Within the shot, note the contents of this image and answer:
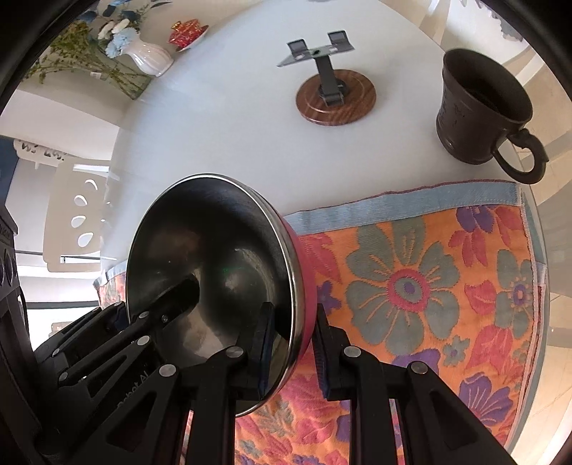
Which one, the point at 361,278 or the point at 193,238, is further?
the point at 361,278

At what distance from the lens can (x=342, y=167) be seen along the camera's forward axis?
0.197 metres

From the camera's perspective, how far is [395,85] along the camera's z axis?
17.7 centimetres

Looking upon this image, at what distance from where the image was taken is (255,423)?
0.664 feet

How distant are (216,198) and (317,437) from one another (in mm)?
244

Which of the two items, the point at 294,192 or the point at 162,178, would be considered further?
the point at 162,178

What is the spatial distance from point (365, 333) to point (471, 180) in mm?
169

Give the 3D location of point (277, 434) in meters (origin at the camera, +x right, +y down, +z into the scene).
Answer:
(-0.012, 0.209, 0.191)

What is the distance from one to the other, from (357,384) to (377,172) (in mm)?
180

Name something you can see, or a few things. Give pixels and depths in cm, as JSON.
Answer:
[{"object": "floral mat", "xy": [411, 286], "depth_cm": 15.7}]

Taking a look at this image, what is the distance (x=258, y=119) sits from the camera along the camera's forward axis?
243mm

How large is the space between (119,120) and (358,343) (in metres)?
0.902

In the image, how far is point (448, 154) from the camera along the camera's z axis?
0.512 ft

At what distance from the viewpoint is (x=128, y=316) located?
0.118 meters

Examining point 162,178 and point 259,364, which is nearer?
point 259,364

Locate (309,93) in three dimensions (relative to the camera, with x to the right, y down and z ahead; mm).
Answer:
(24, -185, 209)

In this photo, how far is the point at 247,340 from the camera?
0.091m

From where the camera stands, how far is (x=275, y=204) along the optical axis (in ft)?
0.724
